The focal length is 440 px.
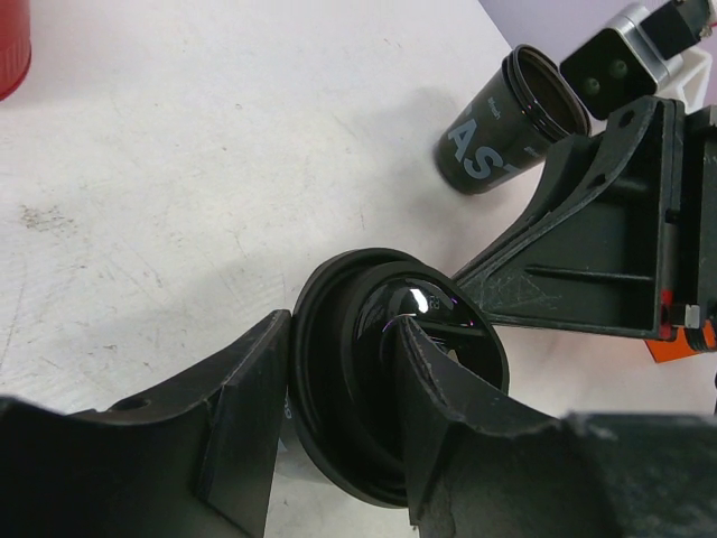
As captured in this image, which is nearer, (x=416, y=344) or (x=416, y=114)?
(x=416, y=344)

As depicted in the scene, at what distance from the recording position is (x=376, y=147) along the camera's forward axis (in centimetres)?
34.0

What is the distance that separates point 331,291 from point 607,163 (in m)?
0.13

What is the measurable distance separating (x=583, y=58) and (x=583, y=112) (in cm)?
12.8

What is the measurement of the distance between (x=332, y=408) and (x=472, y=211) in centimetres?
28.5

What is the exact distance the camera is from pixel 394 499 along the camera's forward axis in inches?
5.33

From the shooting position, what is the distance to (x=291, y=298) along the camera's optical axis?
0.25 metres

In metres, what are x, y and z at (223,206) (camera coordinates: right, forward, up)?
(-0.074, 0.246, 0.038)

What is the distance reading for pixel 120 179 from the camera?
0.22 metres

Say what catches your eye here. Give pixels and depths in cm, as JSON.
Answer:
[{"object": "round black lid", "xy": [370, 371], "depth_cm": 13.6}]

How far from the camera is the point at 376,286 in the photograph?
14.8 cm

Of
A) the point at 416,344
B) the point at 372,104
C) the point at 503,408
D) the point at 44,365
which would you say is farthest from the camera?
the point at 372,104

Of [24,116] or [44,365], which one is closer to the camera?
[44,365]

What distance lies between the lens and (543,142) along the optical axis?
1.040ft

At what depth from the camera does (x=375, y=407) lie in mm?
133

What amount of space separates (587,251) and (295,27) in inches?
11.08

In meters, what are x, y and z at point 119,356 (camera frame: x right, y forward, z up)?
(-0.103, 0.190, -0.036)

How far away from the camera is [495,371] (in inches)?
6.26
